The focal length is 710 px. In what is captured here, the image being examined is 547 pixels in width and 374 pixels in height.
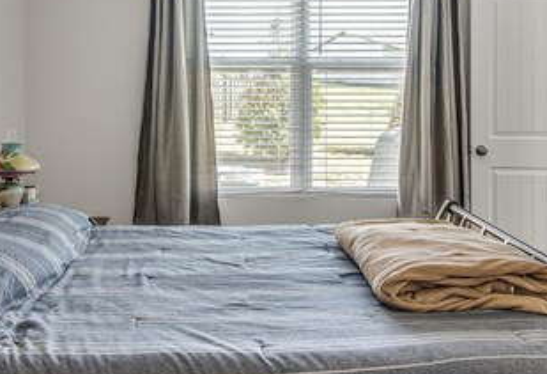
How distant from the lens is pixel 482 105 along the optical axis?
4360 millimetres

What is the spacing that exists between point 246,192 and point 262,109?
0.54 m

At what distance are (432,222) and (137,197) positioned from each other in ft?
7.38

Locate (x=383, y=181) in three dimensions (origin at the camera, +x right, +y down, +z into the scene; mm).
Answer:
(706, -38, 4576)

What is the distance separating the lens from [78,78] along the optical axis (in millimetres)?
4518

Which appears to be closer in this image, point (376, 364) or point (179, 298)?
point (376, 364)

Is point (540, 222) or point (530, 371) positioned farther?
point (540, 222)

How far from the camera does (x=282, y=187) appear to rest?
4.60m

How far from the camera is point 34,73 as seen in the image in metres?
4.52

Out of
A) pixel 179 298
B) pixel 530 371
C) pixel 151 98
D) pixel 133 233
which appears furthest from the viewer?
pixel 151 98

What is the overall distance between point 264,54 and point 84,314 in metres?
2.73

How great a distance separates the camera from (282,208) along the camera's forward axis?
4.59 m

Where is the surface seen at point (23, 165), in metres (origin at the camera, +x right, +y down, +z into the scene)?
(-1.22, -0.11, 3.55)

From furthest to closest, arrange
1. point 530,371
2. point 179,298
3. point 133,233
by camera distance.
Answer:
point 133,233, point 179,298, point 530,371

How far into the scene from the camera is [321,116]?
4555 mm

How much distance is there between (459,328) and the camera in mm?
1884

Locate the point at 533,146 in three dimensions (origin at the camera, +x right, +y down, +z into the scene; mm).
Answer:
(1613, -253, 4362)

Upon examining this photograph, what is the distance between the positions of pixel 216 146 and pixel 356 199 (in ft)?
3.13

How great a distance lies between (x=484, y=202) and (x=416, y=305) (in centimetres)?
259

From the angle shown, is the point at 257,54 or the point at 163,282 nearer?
the point at 163,282

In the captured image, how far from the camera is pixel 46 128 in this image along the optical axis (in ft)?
14.9

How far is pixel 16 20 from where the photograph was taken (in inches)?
170

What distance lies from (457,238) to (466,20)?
98.1 inches
